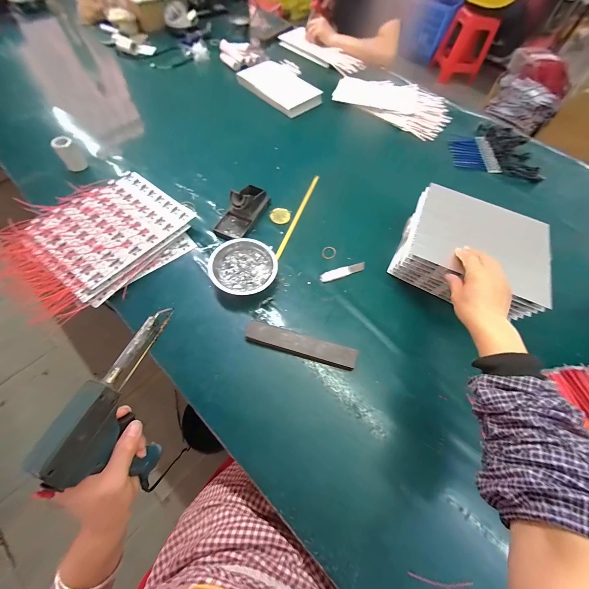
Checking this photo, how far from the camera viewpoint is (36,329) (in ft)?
4.217

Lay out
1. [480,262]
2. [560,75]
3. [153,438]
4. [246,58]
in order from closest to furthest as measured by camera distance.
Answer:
[480,262] → [246,58] → [153,438] → [560,75]

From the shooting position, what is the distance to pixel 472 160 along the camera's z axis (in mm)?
750

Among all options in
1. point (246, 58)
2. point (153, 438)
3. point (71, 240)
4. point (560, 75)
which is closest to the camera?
point (71, 240)

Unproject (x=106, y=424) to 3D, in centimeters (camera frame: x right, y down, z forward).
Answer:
(-19.1, 13.2, 25.9)

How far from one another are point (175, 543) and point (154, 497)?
24.81 inches

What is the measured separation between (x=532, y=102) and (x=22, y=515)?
3026 millimetres

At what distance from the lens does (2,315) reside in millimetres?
1170

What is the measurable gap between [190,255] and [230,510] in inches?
18.79

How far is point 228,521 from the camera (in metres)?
0.406

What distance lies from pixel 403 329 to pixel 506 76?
89.70 inches

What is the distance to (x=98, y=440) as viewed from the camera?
253 mm

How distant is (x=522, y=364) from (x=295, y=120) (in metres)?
0.850

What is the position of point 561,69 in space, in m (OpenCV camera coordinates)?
(1.634, -1.378, 1.564)

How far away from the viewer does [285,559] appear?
14.39 inches

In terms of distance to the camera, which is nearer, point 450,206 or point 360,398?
point 360,398

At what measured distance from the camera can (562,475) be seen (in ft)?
0.774

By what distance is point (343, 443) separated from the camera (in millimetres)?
406

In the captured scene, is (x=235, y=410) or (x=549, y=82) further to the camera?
(x=549, y=82)

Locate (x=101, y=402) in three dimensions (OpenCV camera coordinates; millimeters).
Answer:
(-192, 107, 253)

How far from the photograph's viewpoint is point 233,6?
1106 mm

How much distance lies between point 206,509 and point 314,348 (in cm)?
33.2

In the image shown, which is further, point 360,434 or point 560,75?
point 560,75
